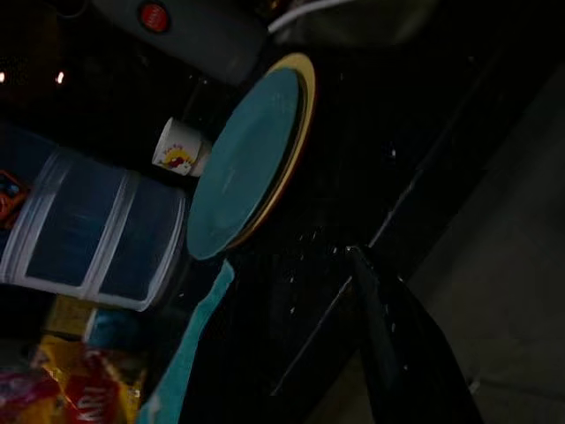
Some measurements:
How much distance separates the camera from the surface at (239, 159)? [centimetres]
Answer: 41.8
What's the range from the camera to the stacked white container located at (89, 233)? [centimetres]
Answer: 51.4
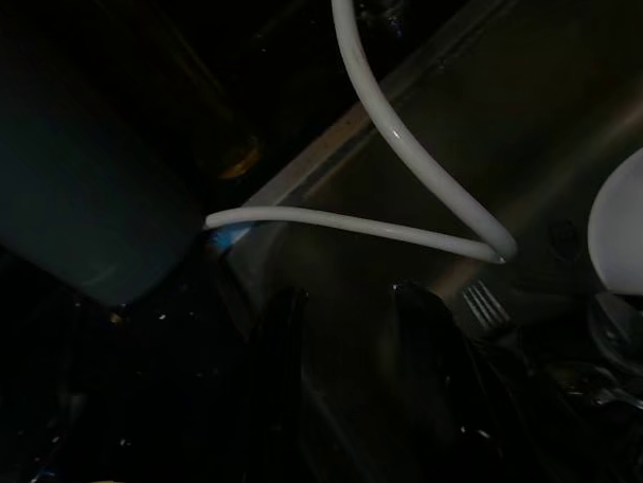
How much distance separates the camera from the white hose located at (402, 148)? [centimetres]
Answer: 16.2
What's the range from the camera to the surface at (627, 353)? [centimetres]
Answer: 27.7
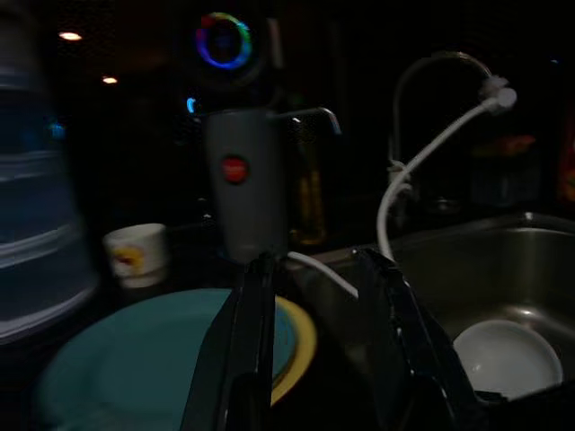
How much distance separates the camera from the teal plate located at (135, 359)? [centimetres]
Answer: 32.6
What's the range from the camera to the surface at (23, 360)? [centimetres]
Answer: 37.7
